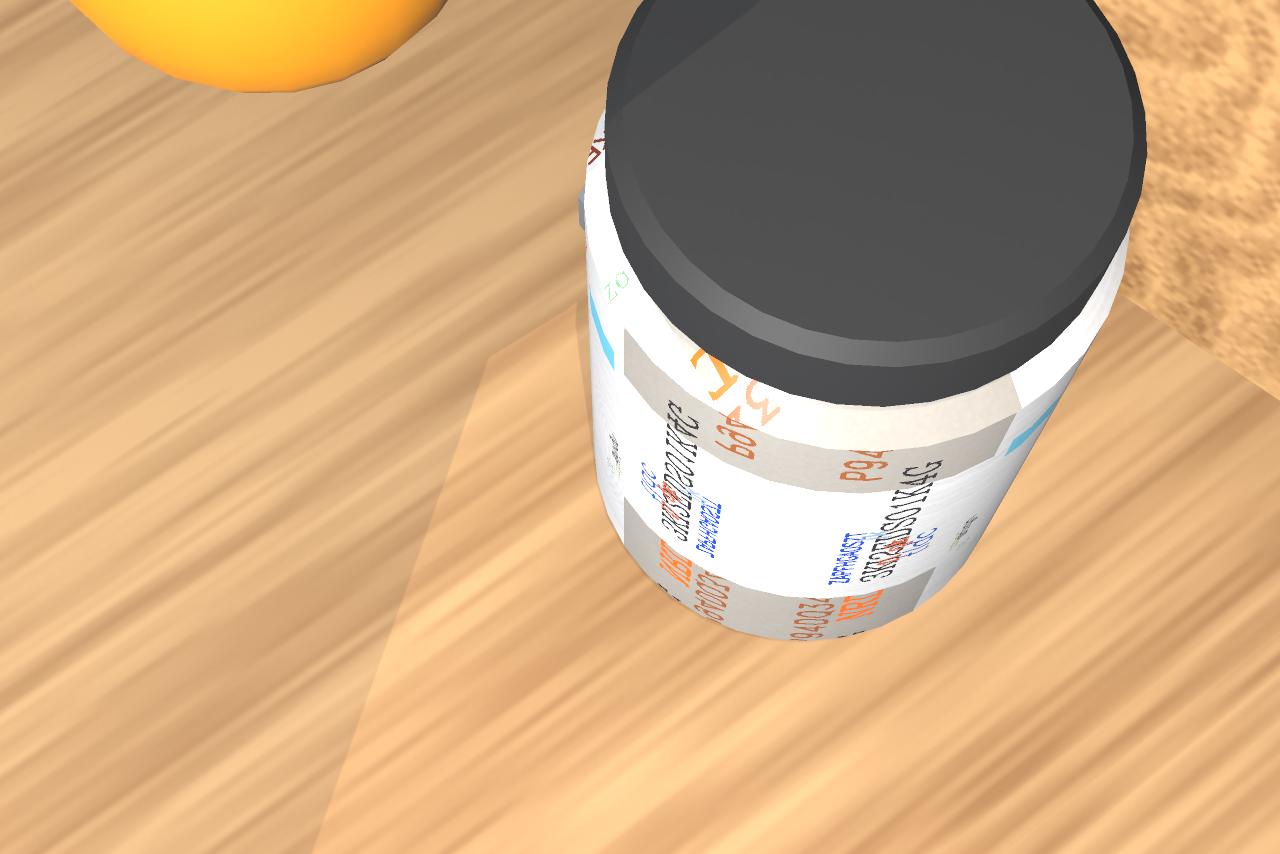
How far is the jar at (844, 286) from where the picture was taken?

about 0.196 m

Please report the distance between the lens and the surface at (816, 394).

about 0.204 m

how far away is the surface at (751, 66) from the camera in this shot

about 0.206 m

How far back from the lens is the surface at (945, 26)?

about 0.208 m

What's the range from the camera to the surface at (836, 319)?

about 0.195 m

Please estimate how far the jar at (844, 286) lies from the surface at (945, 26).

about 0.035 m

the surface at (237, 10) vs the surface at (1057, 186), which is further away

the surface at (237, 10)

